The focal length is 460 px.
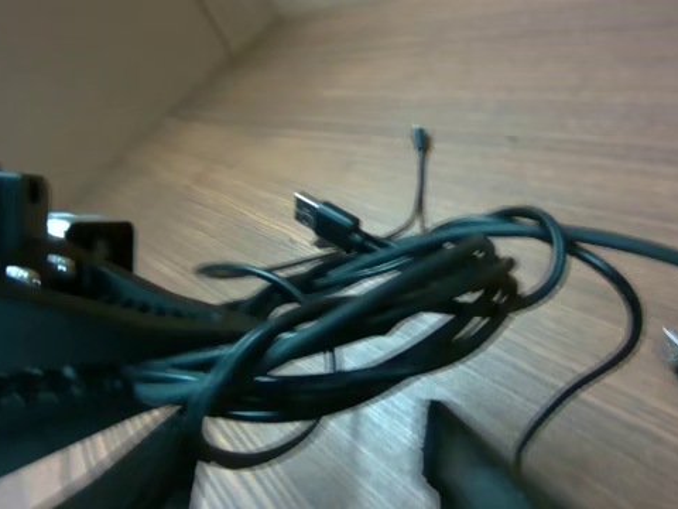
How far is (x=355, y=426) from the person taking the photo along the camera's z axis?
251 mm

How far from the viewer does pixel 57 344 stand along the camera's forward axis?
9.7 cm

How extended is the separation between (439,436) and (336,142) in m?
0.392

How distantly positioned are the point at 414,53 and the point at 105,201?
1.444 ft

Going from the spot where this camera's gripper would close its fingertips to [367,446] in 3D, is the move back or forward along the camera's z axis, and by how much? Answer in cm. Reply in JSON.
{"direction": "forward", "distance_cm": 14.6}

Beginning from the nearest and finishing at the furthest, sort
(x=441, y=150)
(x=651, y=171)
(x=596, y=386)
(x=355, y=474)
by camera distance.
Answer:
1. (x=596, y=386)
2. (x=355, y=474)
3. (x=651, y=171)
4. (x=441, y=150)

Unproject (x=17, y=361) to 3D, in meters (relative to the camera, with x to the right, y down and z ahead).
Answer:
(-0.068, 0.023, 0.094)

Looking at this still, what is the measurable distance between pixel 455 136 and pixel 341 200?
0.106m

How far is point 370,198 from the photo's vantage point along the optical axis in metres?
0.370

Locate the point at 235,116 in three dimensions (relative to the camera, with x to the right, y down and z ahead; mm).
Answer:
(-138, -183, 601)

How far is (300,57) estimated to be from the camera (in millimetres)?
634

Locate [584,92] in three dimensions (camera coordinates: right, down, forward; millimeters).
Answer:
(180, -119, 342)

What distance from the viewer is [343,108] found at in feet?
1.591

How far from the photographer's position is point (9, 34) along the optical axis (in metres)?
0.578

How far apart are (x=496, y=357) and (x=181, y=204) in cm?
38.5

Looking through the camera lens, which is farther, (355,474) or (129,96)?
(129,96)

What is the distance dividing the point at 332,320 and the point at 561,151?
0.907ft

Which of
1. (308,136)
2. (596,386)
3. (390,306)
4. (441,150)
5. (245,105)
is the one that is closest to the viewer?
(390,306)

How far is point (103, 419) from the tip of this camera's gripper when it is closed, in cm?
5.1

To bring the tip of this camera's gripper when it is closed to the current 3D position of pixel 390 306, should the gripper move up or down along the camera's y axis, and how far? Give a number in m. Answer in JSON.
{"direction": "up", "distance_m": 0.023}

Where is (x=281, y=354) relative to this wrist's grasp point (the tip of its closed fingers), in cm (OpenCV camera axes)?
(-0.8, -1.3, 0.3)

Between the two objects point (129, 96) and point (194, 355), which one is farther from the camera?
point (129, 96)

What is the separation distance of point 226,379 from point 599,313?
0.208 metres

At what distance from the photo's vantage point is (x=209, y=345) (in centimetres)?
11.3

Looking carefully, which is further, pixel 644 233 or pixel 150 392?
pixel 644 233

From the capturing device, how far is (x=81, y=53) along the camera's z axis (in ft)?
2.075

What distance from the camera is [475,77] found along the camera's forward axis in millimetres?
418
